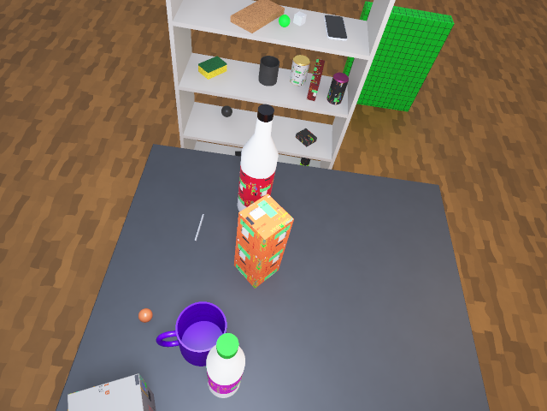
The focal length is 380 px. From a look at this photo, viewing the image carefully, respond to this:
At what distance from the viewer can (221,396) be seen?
0.672 meters

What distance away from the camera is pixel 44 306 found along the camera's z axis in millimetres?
1591

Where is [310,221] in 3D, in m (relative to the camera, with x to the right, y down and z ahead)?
(0.090, 0.038, 0.934)

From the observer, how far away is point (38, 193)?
1.899 metres

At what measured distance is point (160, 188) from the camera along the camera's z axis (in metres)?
0.934

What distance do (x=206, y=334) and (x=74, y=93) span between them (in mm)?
2130

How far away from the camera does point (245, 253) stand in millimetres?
751

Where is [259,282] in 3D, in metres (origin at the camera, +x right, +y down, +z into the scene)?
(-0.030, 0.163, 0.809)

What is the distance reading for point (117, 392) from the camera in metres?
0.527

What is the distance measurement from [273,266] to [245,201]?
16.6cm

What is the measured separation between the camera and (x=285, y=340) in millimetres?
761

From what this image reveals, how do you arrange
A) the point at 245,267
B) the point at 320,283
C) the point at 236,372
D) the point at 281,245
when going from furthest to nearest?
the point at 320,283
the point at 245,267
the point at 281,245
the point at 236,372

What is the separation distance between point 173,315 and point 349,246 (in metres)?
0.425

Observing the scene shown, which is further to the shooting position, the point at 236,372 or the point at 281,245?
the point at 281,245

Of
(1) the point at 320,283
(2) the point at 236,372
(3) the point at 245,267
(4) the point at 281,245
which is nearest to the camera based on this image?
(2) the point at 236,372

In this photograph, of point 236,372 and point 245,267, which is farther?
point 245,267

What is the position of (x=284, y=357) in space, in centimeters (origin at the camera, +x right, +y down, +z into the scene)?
(2.1, 29.3, 74.2)

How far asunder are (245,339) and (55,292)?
124.2cm

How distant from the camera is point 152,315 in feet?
2.440

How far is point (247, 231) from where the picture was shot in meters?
0.688

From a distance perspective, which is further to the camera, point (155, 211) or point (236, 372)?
point (155, 211)

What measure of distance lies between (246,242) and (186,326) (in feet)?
0.656

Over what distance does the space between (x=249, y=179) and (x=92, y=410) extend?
1.573 ft
